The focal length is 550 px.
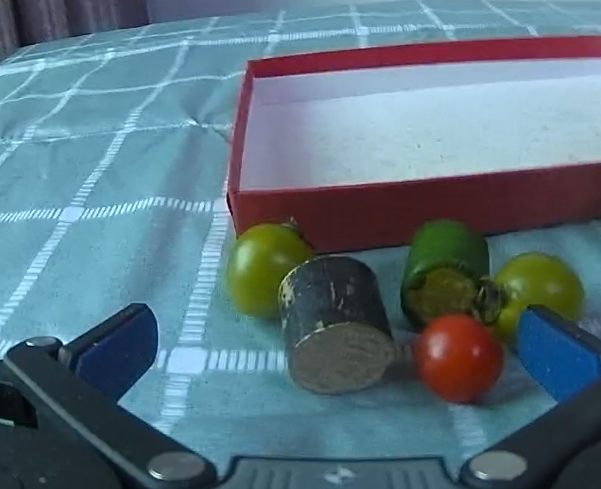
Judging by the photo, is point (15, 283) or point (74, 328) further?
point (15, 283)

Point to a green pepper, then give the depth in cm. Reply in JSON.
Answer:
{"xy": [443, 273], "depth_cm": 18.0}

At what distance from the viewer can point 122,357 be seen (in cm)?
12.0

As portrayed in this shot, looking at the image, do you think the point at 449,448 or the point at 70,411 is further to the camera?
the point at 449,448

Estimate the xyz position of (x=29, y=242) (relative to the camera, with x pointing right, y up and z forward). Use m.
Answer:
(-0.141, -0.002, 0.262)

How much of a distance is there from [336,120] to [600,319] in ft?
0.702

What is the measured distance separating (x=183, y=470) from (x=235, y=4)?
1.328 m

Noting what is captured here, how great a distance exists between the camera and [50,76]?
0.511 m

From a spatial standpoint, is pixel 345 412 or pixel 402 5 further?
pixel 402 5

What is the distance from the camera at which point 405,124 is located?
331 mm

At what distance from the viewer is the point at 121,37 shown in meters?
0.636

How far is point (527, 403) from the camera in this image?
15.6 cm

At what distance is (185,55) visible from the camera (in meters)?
0.506

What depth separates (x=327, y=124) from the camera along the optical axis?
1.112 ft

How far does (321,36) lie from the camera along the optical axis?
51.4 centimetres

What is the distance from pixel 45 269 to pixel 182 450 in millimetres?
203

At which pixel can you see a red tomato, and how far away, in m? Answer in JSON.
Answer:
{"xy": [458, 358], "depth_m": 0.155}

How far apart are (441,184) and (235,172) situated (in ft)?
0.293

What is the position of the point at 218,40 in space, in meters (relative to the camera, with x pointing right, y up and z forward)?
(-0.086, 0.206, 0.531)
